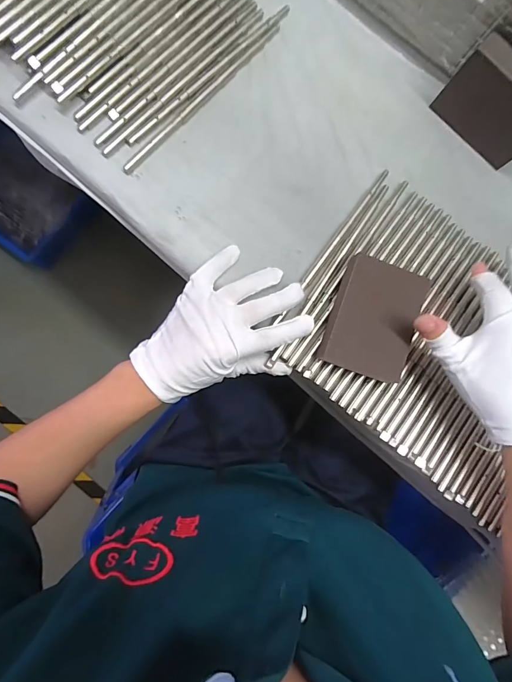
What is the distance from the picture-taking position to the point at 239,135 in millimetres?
344

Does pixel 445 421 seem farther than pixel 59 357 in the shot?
No

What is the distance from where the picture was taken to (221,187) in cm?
34.1

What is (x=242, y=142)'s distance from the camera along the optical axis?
1.130ft

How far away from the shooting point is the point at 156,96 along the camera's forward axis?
33.0cm

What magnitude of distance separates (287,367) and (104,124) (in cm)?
27.8

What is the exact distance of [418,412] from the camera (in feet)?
1.101

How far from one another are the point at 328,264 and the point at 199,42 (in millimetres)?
247

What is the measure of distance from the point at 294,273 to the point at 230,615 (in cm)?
25.9

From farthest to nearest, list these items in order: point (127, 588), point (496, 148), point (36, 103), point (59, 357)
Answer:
point (59, 357), point (496, 148), point (36, 103), point (127, 588)

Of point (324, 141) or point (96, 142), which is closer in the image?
point (96, 142)

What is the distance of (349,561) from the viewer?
240 mm

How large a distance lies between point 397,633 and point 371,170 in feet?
1.212

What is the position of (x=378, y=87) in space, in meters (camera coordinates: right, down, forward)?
(0.125, -0.260, 0.367)

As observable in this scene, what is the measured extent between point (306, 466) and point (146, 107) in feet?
1.484

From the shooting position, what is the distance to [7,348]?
3.239ft

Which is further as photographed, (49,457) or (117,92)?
(117,92)

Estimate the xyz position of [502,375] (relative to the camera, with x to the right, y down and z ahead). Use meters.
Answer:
(0.182, 0.025, 0.268)

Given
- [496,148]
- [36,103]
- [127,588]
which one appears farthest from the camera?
[496,148]

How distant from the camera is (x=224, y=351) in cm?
29.5

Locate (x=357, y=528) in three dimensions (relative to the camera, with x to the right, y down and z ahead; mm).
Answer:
(74, 138, 265)

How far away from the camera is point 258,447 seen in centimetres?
47.0

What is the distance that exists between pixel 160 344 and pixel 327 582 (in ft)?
0.699
